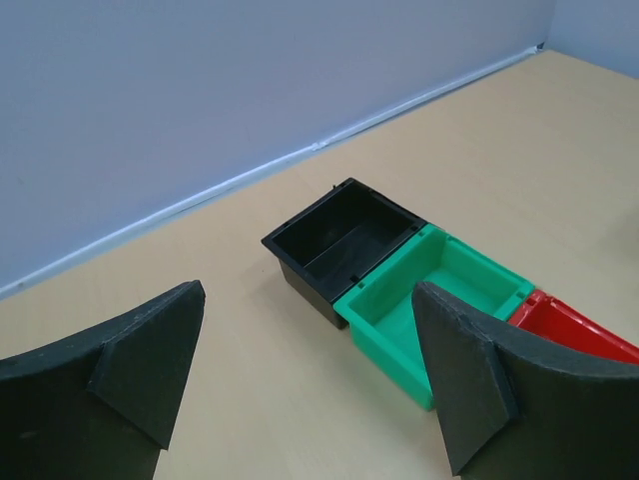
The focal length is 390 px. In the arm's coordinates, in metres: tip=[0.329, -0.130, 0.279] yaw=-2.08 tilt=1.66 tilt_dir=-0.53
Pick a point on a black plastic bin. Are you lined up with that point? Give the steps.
Black plastic bin: at (340, 237)
Where the gripper would land if it went straight down: (361, 476)
Gap right in the image ≈ -0.005 m
Gap up in the image ≈ 0.277 m
Image right, in the arm's axes = (cos(yaw), sin(yaw)) = (cos(-2.08), sin(-2.08)) = (-0.487, -0.873)
Image up, in the arm's axes = (-sin(yaw), cos(yaw)) = (0.873, -0.487)
Move = gap right × image right + gap up × image up = -0.005 × (-0.487, -0.873) + 0.277 × (0.873, -0.487) = (0.244, -0.131) m
Target = tip + move = (0.329, -0.130) + (0.244, -0.131) = (0.573, -0.261) m
Length of the move = √(0.244² + (-0.131)²) = 0.277 m
Lined up (within 0.02 m)? 0.277 ≥ 0.02, so no
